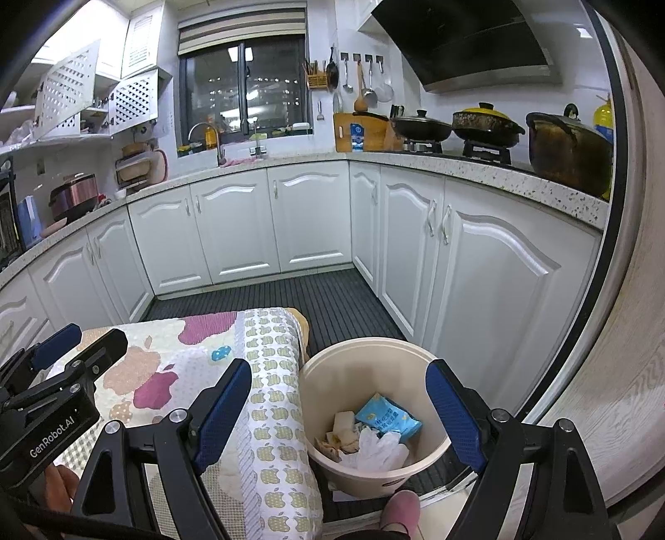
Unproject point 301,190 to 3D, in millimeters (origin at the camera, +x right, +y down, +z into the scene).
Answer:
(-186, -594, 1368)

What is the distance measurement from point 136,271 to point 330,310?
1223 millimetres

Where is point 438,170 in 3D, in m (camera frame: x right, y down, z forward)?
(0.264, -0.316, 0.554)

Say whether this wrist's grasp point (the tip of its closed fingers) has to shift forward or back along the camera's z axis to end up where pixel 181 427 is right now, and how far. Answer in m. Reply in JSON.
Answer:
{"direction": "back", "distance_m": 0.064}

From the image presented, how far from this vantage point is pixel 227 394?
8.7cm

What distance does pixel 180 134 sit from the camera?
56.80 inches

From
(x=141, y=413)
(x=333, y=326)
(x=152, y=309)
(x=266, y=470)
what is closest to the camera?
(x=266, y=470)

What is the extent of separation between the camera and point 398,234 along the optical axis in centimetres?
93.6

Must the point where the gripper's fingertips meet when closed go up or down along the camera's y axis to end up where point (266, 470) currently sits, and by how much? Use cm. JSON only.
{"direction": "down", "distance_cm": 14.0}

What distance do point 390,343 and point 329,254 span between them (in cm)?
122.2

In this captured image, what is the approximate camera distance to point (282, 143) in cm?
164.7

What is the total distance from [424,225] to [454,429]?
74.9 centimetres

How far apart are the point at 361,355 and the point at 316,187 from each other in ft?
3.84

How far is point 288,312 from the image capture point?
45.8cm

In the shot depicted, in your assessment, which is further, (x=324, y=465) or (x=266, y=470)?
(x=324, y=465)

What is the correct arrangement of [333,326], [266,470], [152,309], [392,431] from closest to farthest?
[266,470], [392,431], [333,326], [152,309]

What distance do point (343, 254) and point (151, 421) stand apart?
1491 millimetres

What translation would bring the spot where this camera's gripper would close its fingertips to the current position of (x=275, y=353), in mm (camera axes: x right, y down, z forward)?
(-85, 47, 221)

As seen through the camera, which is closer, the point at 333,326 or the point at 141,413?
the point at 141,413

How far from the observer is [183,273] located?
4.716ft

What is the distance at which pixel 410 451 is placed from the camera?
1.568 ft

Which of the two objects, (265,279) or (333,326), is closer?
(333,326)

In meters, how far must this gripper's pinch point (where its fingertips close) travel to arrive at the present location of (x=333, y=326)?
1.08

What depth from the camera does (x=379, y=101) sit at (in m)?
1.37

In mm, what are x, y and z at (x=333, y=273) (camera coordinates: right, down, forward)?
(-4, -142, 1660)

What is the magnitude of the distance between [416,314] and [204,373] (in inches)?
29.99

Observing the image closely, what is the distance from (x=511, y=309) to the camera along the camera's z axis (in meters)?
0.44
